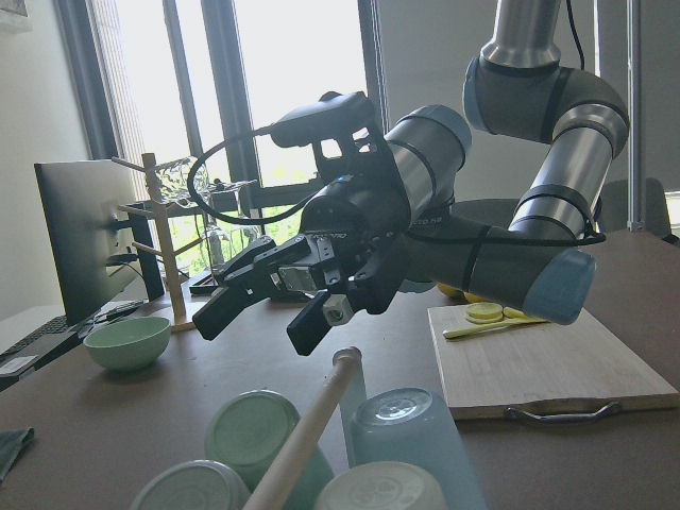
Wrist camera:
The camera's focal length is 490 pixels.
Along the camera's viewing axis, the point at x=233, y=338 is 87 cm out.
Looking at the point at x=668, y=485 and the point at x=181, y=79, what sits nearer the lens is the point at x=668, y=485.
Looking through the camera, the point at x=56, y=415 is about 67 cm away.
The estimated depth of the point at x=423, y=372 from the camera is 66 cm.
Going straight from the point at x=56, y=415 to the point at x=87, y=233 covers 51 cm.
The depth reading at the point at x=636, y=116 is 123 cm.
